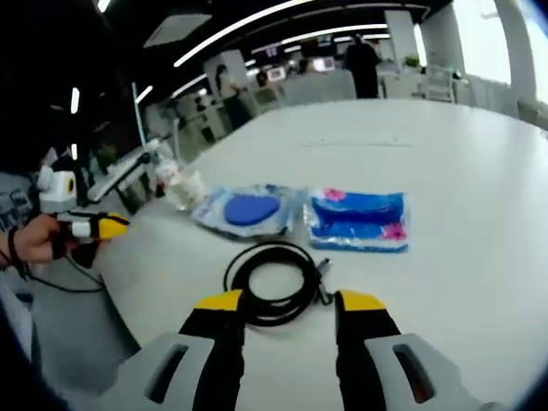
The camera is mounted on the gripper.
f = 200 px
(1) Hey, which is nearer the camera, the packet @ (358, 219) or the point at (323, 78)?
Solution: The packet @ (358, 219) is nearer the lens.
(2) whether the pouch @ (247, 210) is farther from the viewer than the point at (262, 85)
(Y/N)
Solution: N
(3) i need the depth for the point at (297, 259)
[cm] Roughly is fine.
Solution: Depth: 22cm.
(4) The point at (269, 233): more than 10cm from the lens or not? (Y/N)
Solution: Y
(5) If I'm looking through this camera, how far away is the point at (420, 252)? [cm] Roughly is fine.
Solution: About 18cm from the camera.
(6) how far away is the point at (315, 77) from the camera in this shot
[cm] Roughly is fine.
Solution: Its depth is about 96cm.
